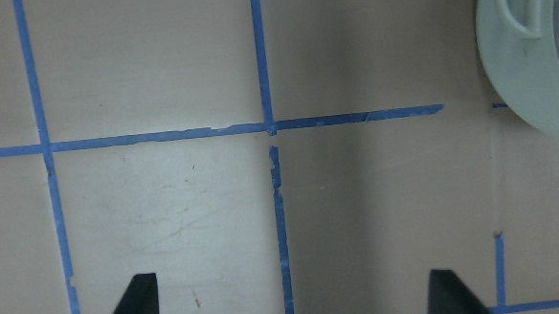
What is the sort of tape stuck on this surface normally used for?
Tape like this is normally used for marking out areas or masking surfaces.
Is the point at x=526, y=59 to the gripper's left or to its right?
Right
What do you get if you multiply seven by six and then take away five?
Seven times six is 42, and taking away five leaves 37.
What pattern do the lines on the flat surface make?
A grid of large rectangles
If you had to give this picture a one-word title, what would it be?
Gridlines
